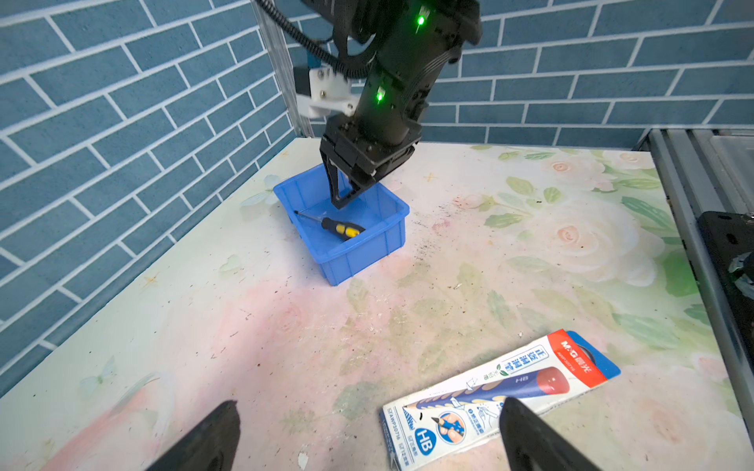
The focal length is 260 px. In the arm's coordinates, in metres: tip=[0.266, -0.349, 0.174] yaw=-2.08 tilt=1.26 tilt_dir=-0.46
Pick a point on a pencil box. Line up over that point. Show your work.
Pencil box: at (441, 420)
Going straight down, the gripper lands at: (405, 467)
Offset right in the image ≈ 0.034 m
Offset up in the image ≈ 0.028 m
Image right, in the arm's axes = (cos(yaw), sin(yaw)) = (cos(-2.08), sin(-2.08)) = (-0.487, -0.873)
Image up, in the arm's axes = (-sin(yaw), cos(yaw)) = (0.873, -0.487)
Move = offset right × image right + offset up × image up = 0.034 × (-0.487, -0.873) + 0.028 × (0.873, -0.487) = (0.008, -0.043) m
New position = tip + move = (0.266, -0.349) + (0.008, -0.043) = (0.274, -0.392) m
Distance to move = √(0.008² + (-0.043)²) = 0.044 m
Already lined up (within 0.02 m)? 0.044 ≥ 0.02, so no
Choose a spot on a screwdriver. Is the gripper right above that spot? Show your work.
Screwdriver: at (339, 229)
Going straight down, the gripper lands at: (405, 467)
Offset right in the image ≈ -0.072 m
Offset up in the image ≈ 0.260 m
Image right, in the arm's axes = (cos(yaw), sin(yaw)) = (cos(-2.08), sin(-2.08)) = (-0.487, -0.873)
Image up, in the arm's axes = (-sin(yaw), cos(yaw)) = (0.873, -0.487)
Move = offset right × image right + offset up × image up = -0.072 × (-0.487, -0.873) + 0.260 × (0.873, -0.487) = (0.262, -0.064) m
New position = tip + move = (0.266, -0.349) + (0.262, -0.064) = (0.528, -0.413) m
Distance to move = √(0.262² + (-0.064)²) = 0.270 m
Lined up (within 0.02 m)? 0.270 ≥ 0.02, so no
